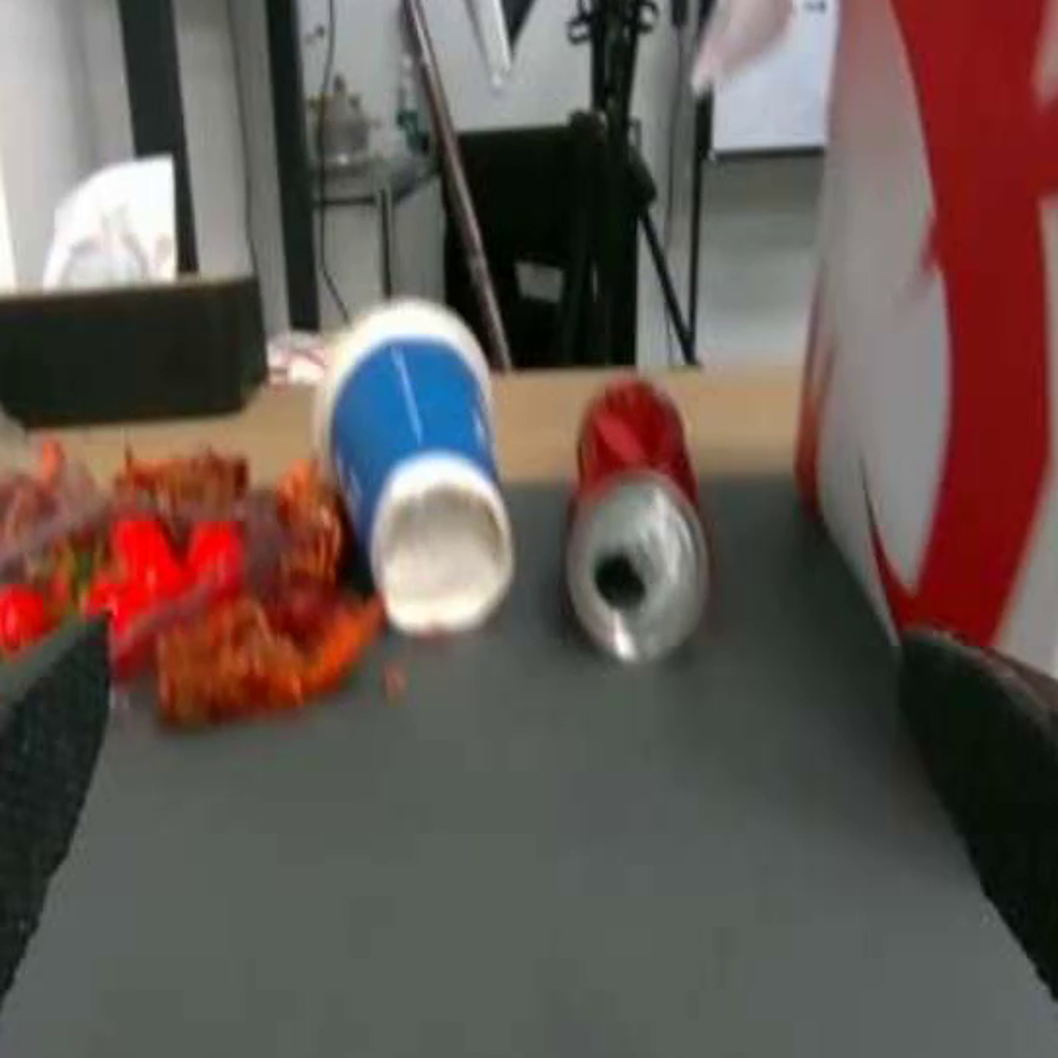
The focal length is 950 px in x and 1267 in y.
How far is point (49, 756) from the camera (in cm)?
10.3
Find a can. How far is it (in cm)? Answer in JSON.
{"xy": [635, 524], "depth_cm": 36.5}
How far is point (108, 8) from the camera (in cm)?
97.7
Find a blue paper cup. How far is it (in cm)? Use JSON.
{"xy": [401, 401], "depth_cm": 41.8}
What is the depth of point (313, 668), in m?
0.36
